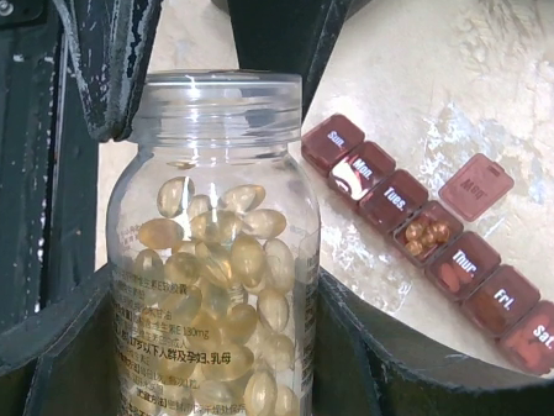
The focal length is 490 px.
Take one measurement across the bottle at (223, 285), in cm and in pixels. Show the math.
True span ≈ 4.6 cm
Endpoints: (114, 285), (316, 285)
Apparent span = 316 − 114 = 202 px
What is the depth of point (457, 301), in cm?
29.2
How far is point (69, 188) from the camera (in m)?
0.38
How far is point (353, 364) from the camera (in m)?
0.09
